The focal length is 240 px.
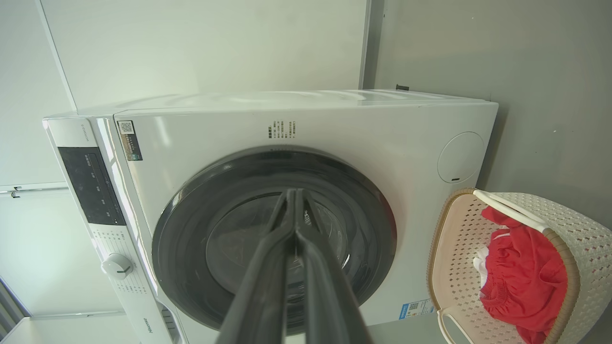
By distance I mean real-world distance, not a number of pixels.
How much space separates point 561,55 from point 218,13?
0.96 m

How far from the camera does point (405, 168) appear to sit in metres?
0.47

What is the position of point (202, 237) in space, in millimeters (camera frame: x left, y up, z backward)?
(203, -91, -453)

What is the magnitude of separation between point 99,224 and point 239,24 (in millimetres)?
808

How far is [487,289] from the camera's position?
0.47 m

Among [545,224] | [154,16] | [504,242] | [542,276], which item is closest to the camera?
[545,224]

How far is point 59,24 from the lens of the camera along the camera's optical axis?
0.74 metres

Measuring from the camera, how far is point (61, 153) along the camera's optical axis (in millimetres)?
370

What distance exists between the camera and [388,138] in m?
0.44

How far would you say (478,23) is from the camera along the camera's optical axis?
0.51 metres

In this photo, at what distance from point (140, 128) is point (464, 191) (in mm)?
541

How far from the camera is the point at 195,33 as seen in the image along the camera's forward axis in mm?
837

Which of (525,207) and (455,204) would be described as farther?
(455,204)

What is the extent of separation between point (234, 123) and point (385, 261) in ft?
1.37

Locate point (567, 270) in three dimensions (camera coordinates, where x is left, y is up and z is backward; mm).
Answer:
(-295, -90, -248)

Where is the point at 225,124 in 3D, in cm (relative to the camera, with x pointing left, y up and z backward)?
(13.3, 10.8, -38.7)

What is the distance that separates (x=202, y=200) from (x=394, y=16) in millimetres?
952

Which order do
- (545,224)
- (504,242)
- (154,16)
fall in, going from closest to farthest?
(545,224), (504,242), (154,16)

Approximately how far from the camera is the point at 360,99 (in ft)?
1.60

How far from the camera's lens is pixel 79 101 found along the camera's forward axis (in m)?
0.85

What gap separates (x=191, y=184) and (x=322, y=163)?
227mm

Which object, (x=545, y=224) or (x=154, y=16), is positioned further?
(x=154, y=16)
